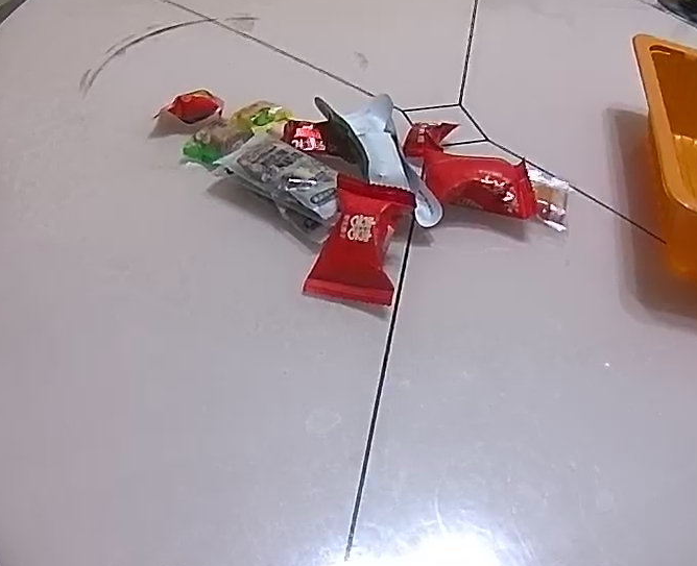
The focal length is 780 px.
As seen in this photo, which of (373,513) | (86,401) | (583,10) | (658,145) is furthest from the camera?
(583,10)

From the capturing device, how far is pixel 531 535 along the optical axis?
1.072 ft

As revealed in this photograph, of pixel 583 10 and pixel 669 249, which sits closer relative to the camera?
pixel 669 249

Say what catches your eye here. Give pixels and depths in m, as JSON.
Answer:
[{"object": "desk", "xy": [162, 404], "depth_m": 0.363}]

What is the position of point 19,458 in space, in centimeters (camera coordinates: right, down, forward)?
(-15.6, 7.8, 33.7)

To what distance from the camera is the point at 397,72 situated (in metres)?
0.587

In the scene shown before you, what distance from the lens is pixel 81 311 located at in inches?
15.75

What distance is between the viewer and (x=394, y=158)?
0.465m

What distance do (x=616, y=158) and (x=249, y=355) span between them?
1.012ft

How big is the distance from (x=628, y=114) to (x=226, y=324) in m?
0.370

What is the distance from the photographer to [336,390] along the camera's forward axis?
37.6 cm

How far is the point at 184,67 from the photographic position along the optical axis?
0.576 m

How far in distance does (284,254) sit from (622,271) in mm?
201

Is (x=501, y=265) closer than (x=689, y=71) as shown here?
Yes

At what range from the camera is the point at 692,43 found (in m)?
0.700

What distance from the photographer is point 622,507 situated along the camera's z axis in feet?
1.115

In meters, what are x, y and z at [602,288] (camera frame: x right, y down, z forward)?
(0.148, 0.001, 0.440)

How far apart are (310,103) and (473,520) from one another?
328 mm
